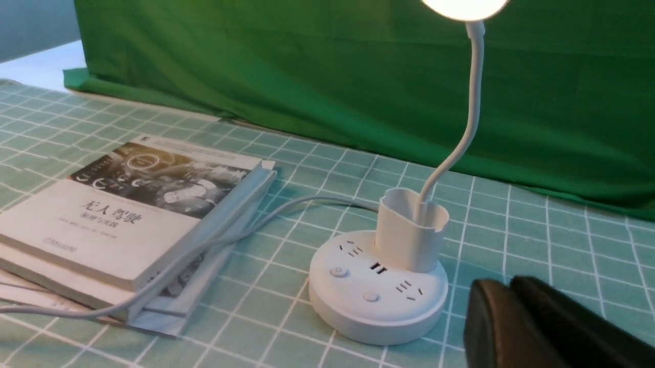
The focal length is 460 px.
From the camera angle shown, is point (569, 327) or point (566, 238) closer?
point (569, 327)

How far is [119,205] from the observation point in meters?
0.484

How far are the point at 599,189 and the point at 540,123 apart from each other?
0.116m

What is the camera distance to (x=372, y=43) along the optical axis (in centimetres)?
63.9

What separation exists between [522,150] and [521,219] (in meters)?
0.104

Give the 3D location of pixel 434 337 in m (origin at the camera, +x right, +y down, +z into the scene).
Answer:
(0.089, 0.132, 0.422)

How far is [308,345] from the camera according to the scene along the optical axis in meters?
0.407

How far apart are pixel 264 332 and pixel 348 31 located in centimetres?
42.5

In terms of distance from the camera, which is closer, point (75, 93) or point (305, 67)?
point (305, 67)

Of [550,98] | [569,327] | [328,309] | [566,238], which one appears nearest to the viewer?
[569,327]

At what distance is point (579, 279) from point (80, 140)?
2.245 feet

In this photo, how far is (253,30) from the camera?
2.293ft

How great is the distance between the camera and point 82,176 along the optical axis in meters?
0.524

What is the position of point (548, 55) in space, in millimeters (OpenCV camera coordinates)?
(257, -167, 568)

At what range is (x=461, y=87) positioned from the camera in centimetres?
62.1

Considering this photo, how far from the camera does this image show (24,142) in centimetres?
67.8

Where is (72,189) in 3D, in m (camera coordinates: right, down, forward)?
(-0.284, -0.003, 0.503)

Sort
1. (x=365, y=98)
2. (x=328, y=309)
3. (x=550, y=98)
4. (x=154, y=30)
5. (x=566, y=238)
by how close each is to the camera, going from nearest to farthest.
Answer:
1. (x=328, y=309)
2. (x=566, y=238)
3. (x=550, y=98)
4. (x=365, y=98)
5. (x=154, y=30)

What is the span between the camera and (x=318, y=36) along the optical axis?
0.664 metres

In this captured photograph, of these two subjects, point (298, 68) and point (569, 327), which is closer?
point (569, 327)

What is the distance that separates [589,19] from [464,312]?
0.367 metres

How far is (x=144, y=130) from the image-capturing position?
727mm

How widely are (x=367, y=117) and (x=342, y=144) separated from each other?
58 mm
